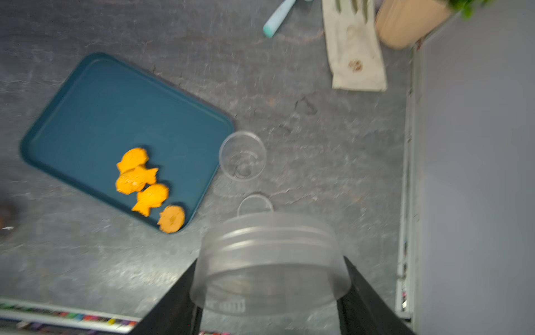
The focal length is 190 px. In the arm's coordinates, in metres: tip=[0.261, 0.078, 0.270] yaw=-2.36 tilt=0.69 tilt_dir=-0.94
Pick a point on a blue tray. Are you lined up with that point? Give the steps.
Blue tray: at (112, 110)
Going straight down, the gripper lands at: (252, 224)
Gap right in the picture ≈ -0.267 m
Gap up in the picture ≈ 0.190 m
Picture right, in the arm's axes = (cos(yaw), sin(yaw)) = (cos(-2.36), sin(-2.36)) = (-0.710, -0.704)
Picture up, in the arm's axes = (-sin(yaw), cos(yaw)) = (0.704, -0.710)
Move = gap right × picture right + gap up × picture up = -0.267 × (-0.710, -0.704) + 0.190 × (0.704, -0.710) = (0.323, 0.053) m
New position = tip + move = (0.261, 0.078) + (0.323, 0.053) = (0.584, 0.131) m
Length of the move = √(0.323² + 0.053²) = 0.327 m
Lined up (within 0.02 m)? 0.327 ≥ 0.02, so no
